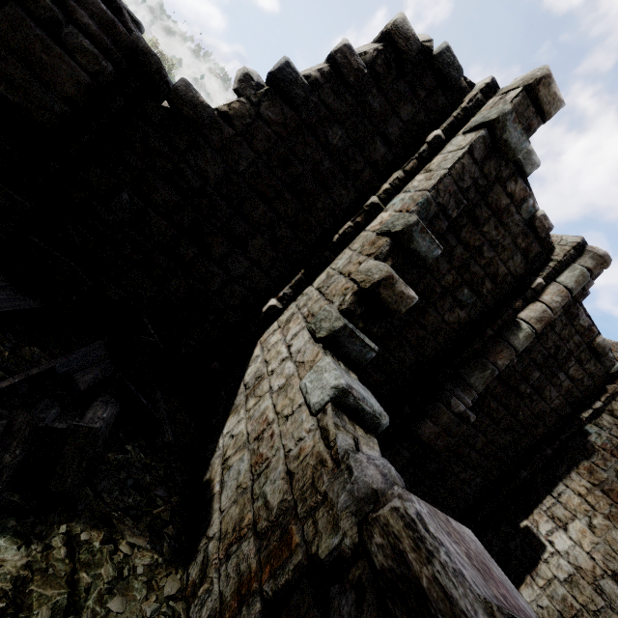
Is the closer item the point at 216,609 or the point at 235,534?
the point at 216,609

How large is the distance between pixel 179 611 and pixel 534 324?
812 cm

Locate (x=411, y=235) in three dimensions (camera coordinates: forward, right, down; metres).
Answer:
(4.68, 1.56, -1.12)

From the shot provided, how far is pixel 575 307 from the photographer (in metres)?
8.15

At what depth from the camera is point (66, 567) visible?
2.36 meters

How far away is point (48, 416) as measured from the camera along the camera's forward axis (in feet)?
9.93

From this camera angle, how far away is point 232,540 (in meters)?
2.83

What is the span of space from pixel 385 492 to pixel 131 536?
2471 millimetres

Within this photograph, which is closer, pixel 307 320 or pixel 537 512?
pixel 307 320

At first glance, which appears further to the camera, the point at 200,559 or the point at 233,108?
the point at 233,108

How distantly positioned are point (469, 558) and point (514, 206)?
7251mm

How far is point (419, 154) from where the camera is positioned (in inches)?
224

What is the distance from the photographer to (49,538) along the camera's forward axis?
7.98ft

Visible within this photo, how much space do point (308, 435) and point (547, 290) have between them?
7.28 m

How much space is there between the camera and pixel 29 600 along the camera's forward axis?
207 cm

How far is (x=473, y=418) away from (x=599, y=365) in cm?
496

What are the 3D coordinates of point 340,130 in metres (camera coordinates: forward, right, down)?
(5.51, 0.56, -3.18)

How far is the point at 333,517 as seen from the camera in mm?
2229

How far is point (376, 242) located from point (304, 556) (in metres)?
4.14

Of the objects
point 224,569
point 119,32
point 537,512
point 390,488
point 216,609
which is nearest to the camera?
point 390,488

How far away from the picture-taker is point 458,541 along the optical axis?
1.86 m

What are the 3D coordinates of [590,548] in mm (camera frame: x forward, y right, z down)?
(7520, 6850, 5839)

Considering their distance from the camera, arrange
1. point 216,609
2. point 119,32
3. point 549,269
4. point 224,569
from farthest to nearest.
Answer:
point 549,269, point 119,32, point 224,569, point 216,609
